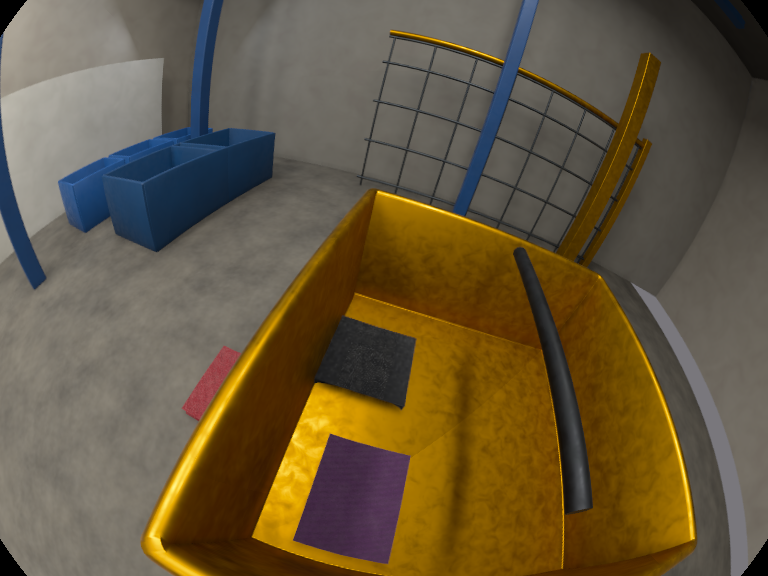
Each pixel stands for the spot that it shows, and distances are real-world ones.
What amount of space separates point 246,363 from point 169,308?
4.126 feet

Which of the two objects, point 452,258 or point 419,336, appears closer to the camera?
point 452,258

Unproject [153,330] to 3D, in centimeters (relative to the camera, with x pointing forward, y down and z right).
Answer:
(111.3, 22.9, -124.0)

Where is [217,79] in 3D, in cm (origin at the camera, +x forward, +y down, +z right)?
(282.9, -319.0, -254.7)

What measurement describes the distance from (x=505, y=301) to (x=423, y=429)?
82.2 centimetres

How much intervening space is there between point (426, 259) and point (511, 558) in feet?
4.804

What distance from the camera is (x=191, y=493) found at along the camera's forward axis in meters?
0.262

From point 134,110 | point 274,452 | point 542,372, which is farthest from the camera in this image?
point 134,110

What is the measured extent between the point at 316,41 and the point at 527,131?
288.4 centimetres

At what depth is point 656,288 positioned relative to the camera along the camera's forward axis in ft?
10.888

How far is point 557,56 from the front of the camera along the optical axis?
6.492 feet

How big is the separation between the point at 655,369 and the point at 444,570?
9.527 ft

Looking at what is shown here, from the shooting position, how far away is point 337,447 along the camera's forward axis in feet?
2.925

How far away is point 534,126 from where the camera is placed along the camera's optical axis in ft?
8.609

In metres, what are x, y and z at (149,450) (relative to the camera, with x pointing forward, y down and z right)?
(0.698, 0.664, -0.958)

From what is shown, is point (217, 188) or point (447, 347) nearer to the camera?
point (447, 347)

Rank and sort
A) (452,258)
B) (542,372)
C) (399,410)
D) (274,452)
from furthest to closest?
1. (542,372)
2. (452,258)
3. (399,410)
4. (274,452)

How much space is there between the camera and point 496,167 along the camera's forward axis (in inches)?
121.02

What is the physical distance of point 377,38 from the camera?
2350 millimetres

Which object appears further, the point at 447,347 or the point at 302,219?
the point at 302,219

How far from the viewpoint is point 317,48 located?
2504mm

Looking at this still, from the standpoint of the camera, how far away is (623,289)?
3.054 meters

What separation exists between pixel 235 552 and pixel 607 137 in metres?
4.547
